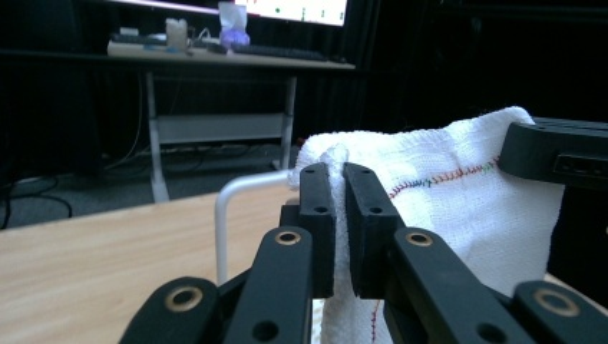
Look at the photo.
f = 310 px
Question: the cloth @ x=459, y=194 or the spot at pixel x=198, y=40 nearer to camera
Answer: The cloth @ x=459, y=194

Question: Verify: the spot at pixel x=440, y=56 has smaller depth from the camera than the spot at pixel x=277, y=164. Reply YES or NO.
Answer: YES

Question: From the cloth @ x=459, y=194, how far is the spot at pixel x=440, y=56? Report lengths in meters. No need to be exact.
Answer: 1.5 m

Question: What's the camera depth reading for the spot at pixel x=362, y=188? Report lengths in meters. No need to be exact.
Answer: 0.1 m

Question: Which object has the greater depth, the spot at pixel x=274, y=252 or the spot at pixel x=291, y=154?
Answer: The spot at pixel x=291, y=154

